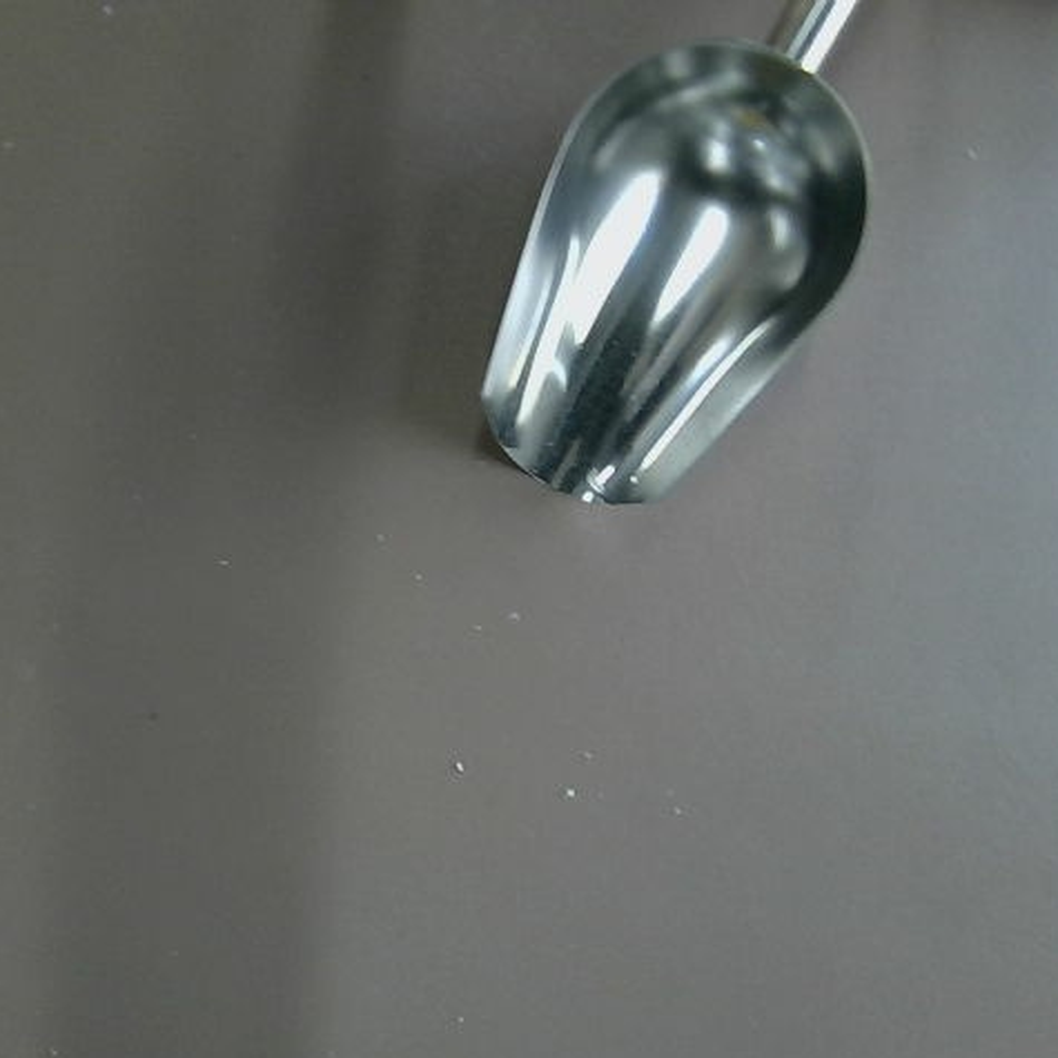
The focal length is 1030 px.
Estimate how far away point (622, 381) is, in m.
0.348
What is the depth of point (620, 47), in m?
0.360
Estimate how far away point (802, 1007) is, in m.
0.364
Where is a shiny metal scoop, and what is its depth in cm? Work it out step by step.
Location: (696, 232)
Edges: (595, 500), (764, 48)
Apparent size = √((764 - 595)² + (500 - 48)²) = 483 px
Physical size ≈ 15.4 cm
Distance = focal length × physical size / apparent size = 1030 × 15.4 / 483 = 32.8 cm
